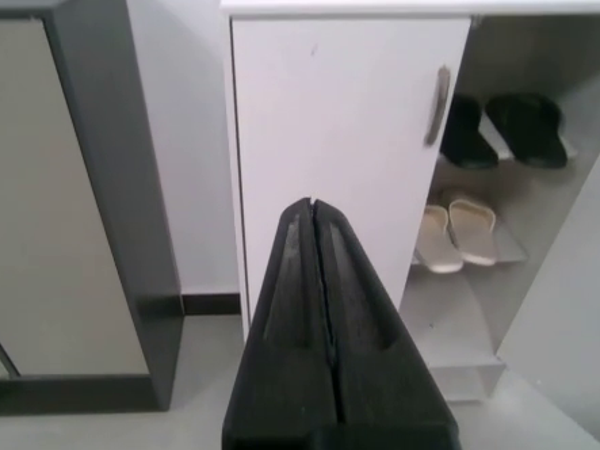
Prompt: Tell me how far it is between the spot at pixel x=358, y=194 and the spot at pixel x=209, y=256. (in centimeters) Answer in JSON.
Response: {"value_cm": 49.1}

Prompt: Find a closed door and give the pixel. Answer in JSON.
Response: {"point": [339, 147]}

